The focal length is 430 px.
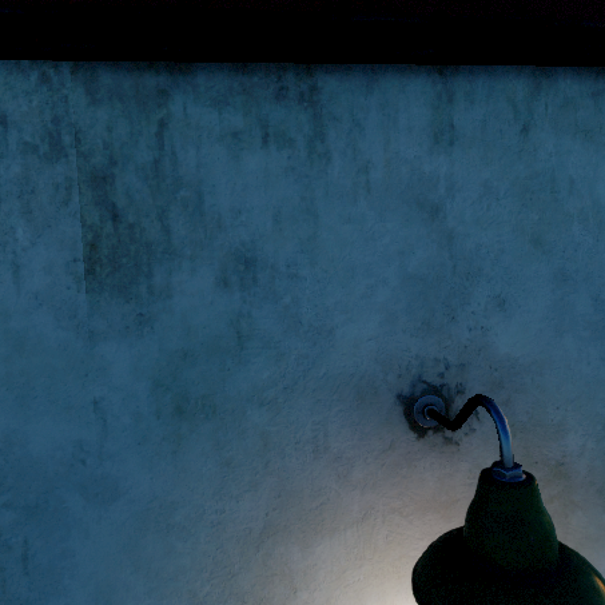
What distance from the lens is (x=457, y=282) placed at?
149cm

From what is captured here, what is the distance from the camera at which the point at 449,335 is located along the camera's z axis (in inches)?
58.5

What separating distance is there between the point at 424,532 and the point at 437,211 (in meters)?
1.14

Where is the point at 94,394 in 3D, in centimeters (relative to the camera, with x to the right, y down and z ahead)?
(-67, 30, 140)

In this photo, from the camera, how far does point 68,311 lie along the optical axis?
4.58 ft

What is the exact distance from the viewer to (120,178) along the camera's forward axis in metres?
1.41

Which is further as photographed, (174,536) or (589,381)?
(589,381)

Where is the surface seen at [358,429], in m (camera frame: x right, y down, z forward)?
(0.20, 0.44, 1.46)

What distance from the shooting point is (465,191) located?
58.7 inches

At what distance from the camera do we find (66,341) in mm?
1396

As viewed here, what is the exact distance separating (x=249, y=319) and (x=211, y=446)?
17.5 inches

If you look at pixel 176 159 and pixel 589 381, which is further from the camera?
pixel 589 381

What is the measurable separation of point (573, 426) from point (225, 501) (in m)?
1.28

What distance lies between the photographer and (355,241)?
146 cm

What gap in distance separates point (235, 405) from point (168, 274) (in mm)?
486

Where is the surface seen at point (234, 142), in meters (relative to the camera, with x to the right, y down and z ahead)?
(-0.22, -0.52, 1.44)

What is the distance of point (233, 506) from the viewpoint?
56.4 inches

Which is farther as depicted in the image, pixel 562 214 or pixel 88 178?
pixel 562 214

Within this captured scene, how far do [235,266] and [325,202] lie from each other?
14.6 inches

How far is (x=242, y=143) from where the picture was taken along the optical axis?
1.44 metres

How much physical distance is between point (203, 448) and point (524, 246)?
1319 millimetres
